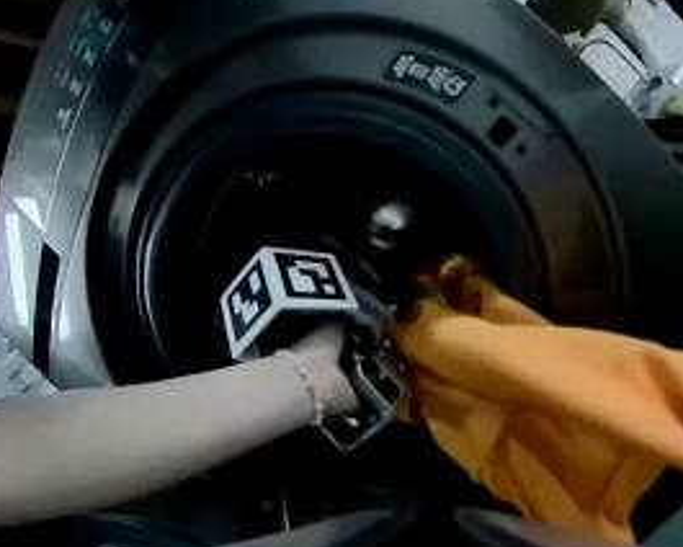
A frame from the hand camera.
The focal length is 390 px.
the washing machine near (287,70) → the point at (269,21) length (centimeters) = 4
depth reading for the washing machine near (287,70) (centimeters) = 28
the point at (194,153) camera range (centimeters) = 32
